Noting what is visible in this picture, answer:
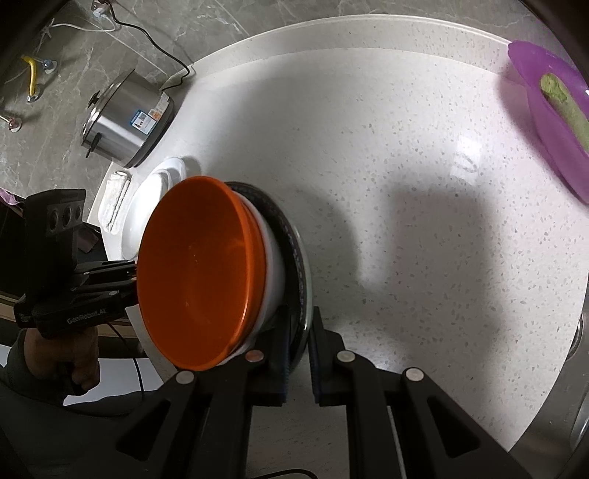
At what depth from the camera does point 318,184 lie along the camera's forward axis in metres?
0.19

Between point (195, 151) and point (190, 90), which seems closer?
point (195, 151)

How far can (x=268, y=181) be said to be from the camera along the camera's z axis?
8.83 inches

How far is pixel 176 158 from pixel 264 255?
299 millimetres

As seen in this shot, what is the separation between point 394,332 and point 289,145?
0.21 metres

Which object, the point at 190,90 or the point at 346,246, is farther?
the point at 190,90

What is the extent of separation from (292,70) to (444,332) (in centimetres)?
39.5

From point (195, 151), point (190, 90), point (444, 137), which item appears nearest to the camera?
point (444, 137)

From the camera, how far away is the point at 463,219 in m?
0.13

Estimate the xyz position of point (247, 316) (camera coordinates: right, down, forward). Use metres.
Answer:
(-0.021, 0.030, 0.097)

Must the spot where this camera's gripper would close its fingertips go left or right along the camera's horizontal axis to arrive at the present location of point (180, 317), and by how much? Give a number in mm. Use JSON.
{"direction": "left", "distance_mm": 85}

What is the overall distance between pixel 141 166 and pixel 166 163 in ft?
0.80

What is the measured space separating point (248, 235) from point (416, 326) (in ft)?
0.40

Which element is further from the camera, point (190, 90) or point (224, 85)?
point (190, 90)

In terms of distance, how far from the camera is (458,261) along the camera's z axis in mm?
124

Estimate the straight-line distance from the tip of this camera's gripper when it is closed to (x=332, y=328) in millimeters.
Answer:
44

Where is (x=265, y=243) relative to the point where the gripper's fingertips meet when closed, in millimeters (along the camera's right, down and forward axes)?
(-15, -40, -16)

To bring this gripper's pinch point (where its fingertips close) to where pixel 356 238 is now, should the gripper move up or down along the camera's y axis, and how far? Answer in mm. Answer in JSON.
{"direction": "up", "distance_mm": 45}

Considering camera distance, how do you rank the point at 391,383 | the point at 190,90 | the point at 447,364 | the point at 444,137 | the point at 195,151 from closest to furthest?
the point at 391,383 → the point at 447,364 → the point at 444,137 → the point at 195,151 → the point at 190,90

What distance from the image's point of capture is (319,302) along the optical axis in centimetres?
16.6

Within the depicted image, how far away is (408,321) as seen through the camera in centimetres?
13.2

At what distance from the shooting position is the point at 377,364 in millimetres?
133

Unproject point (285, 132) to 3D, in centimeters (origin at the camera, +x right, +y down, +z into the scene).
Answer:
(-0.8, -13.7, 23.4)

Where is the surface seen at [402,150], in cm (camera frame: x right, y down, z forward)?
(9.5, -8.6, 16.3)

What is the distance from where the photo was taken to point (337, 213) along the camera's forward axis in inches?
7.00

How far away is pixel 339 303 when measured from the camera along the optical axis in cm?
15.9

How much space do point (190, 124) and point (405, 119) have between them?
41.3 centimetres
